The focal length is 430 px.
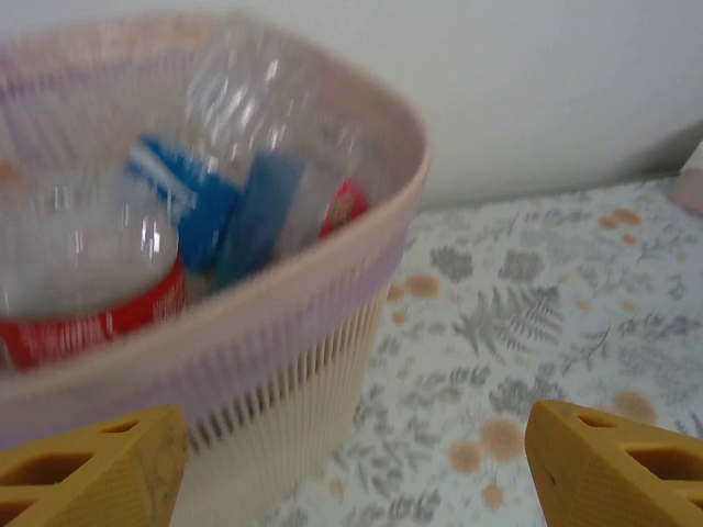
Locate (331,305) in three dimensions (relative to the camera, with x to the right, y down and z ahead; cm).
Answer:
(-0.6, 1.7, 17.5)

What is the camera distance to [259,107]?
0.321 metres

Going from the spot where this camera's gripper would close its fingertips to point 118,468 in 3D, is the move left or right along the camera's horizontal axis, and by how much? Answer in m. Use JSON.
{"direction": "left", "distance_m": 0.039}

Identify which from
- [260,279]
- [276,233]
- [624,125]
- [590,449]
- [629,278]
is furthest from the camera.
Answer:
[624,125]

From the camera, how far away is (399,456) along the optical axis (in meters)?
0.391

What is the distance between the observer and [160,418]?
84 millimetres

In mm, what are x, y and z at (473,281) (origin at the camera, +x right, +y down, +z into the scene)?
(159, 22, 541)

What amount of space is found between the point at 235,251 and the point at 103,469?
14.9 cm

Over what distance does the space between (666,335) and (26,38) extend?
65.1cm

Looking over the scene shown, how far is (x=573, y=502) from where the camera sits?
75 millimetres

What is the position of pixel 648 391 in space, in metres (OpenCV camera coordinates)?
(0.314, 0.133, 0.446)

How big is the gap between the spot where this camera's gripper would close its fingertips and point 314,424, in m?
0.202

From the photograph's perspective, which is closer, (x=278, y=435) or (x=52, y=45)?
(x=278, y=435)

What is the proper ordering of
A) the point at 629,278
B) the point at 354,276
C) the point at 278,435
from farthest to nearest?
the point at 629,278
the point at 278,435
the point at 354,276

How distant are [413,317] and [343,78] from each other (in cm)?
30.8

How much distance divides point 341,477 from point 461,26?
502 millimetres

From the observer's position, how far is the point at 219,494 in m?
0.253

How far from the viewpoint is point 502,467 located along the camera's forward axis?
0.388 metres

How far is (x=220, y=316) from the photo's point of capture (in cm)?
13.0

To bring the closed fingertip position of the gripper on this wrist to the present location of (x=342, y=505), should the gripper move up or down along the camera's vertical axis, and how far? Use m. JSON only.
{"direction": "down", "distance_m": 0.168}

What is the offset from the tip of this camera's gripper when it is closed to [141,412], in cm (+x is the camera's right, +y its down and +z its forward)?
(-4.4, -0.5, -0.6)

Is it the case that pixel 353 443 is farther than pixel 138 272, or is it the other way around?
pixel 353 443

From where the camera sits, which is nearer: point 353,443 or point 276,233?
point 276,233

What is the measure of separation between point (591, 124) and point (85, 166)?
68.6cm

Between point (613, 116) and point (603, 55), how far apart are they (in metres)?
0.120

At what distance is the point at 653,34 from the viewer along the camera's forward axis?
57.7cm

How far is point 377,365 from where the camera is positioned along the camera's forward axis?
1.482 ft
